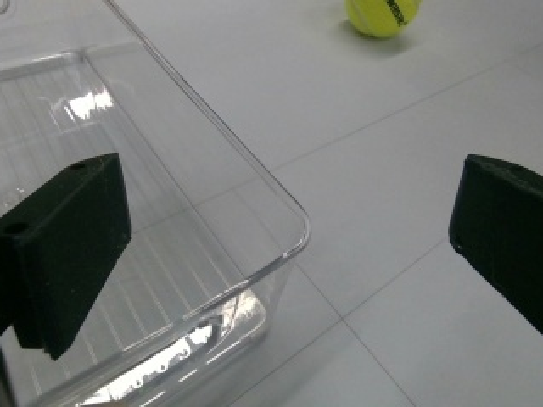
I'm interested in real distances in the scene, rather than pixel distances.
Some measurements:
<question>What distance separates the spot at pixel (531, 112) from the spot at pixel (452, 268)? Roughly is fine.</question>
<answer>Close to 19 centimeters.</answer>
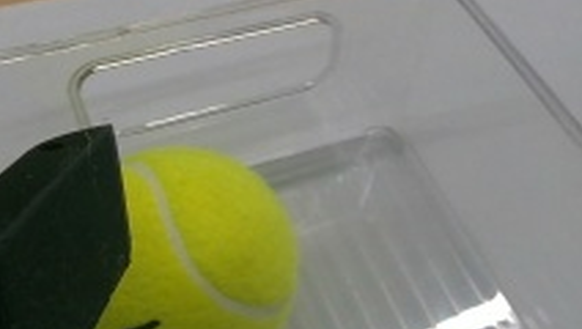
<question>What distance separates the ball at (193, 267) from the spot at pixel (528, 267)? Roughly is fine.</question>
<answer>Close to 13 centimeters.</answer>
